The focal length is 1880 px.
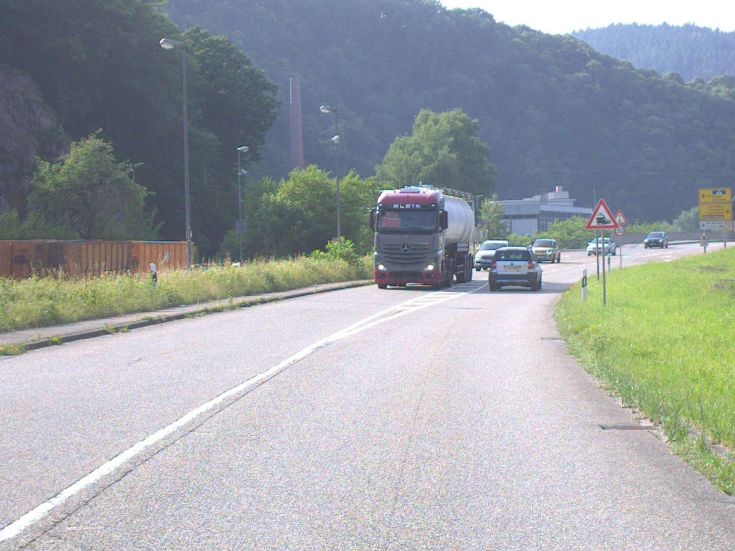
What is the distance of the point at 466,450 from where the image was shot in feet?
48.2

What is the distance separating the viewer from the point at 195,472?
13.1 metres

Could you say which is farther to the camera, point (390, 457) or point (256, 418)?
point (256, 418)

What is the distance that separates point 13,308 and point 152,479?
21.4m

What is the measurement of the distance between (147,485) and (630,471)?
3428mm

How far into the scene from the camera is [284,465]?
1364cm

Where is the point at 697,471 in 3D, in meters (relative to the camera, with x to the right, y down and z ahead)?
(2.34, 1.38, 13.27)

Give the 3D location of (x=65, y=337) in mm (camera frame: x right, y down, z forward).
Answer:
(-4909, 1004, 30701)

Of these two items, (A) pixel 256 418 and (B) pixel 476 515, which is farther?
(A) pixel 256 418

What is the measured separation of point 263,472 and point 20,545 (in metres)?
3.47

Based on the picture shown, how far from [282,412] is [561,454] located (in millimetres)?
4372

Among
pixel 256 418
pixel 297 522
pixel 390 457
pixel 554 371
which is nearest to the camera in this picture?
pixel 297 522

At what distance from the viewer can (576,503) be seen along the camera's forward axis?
11450 millimetres

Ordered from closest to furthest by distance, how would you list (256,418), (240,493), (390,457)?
1. (240,493)
2. (390,457)
3. (256,418)

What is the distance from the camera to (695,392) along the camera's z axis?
17041mm

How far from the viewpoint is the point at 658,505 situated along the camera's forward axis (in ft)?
37.4

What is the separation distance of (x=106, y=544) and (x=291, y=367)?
1453cm

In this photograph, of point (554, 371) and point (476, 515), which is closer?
point (476, 515)

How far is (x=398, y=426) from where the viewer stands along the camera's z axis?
54.2 feet

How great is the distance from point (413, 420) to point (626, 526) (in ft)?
21.9

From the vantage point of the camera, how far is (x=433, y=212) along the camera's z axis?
72.4m

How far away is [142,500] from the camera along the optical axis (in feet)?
38.2

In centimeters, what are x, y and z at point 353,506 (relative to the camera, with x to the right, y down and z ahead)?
(-8, 140, 1147)
